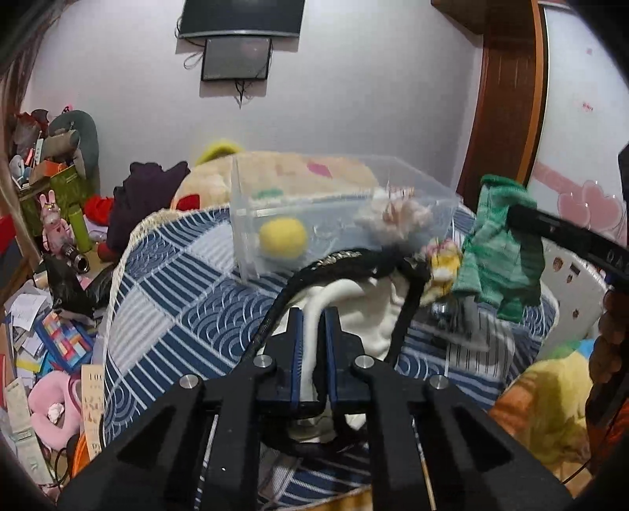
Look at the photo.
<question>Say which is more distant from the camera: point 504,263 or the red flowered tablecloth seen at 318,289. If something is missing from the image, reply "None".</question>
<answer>None</answer>
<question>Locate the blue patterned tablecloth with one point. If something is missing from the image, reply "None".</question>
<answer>169,299</answer>
